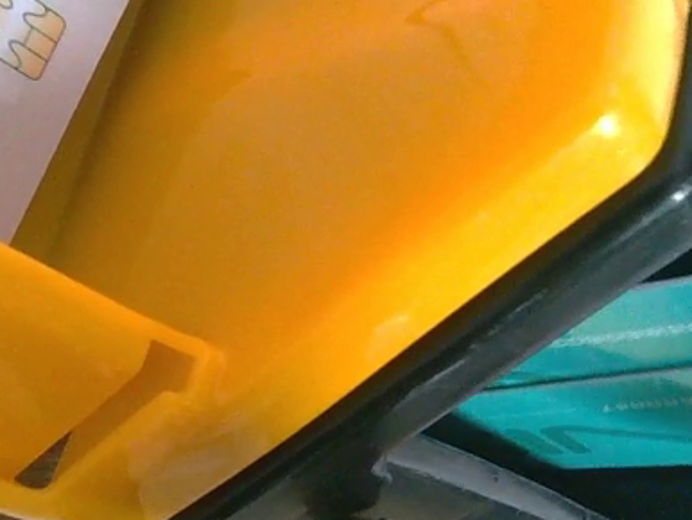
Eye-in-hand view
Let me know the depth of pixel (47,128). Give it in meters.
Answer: 0.084 meters
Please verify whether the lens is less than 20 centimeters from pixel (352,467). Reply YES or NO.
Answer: YES
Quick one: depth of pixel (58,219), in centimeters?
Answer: 9.3 centimeters
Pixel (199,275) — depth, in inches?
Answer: 2.7 inches
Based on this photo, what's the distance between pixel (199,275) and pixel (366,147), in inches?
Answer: 0.8 inches
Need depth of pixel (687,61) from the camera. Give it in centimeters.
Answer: 5.8 centimeters
